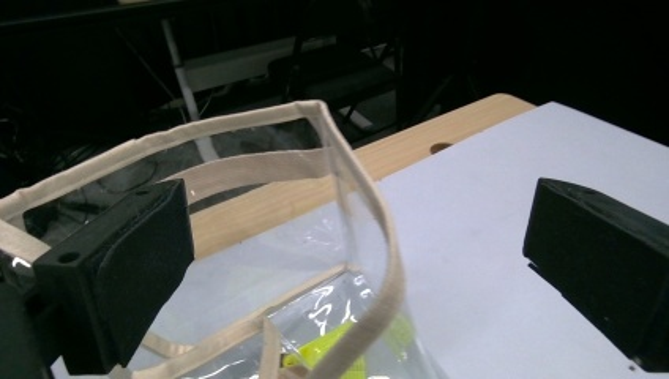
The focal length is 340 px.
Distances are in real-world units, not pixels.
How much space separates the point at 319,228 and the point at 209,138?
0.621 ft

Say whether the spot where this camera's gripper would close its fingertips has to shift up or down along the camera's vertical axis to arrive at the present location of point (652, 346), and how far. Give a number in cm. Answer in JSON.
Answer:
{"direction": "down", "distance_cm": 2.7}

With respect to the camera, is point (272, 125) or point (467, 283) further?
point (467, 283)

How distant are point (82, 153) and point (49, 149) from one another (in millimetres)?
143

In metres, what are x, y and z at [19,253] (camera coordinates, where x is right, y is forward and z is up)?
(-0.138, 0.149, -0.028)

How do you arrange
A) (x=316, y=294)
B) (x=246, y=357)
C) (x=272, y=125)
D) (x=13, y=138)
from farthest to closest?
(x=13, y=138)
(x=316, y=294)
(x=246, y=357)
(x=272, y=125)

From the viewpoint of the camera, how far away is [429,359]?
0.947ft

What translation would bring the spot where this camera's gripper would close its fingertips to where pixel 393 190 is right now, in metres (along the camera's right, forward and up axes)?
(0.067, 0.333, 0.001)

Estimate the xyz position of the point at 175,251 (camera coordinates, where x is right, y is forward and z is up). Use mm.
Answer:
(-39, 84, -15)

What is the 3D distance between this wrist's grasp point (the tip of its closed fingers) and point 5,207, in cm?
17.3

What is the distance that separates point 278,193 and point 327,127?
281 millimetres

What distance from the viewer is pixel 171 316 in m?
0.321

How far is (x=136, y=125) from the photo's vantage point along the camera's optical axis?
147.0cm

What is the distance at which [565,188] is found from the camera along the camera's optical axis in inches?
3.23

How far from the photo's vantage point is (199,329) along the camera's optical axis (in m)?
0.312

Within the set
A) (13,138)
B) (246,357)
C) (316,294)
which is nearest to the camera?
(246,357)

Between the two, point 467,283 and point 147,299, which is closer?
point 147,299

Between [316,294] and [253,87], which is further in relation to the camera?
[253,87]

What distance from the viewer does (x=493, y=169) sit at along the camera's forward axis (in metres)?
0.473

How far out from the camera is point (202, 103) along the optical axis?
1.773 metres

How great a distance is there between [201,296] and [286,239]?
10.4 cm

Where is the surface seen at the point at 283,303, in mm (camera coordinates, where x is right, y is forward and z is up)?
(-49, 323, -108)

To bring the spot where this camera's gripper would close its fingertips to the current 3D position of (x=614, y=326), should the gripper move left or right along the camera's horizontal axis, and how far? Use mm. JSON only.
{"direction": "right", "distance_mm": 46}

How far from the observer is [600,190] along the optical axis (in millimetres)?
440

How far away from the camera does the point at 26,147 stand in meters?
1.446

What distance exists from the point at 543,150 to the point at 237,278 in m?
0.461

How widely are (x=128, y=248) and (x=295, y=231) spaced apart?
33.1 cm
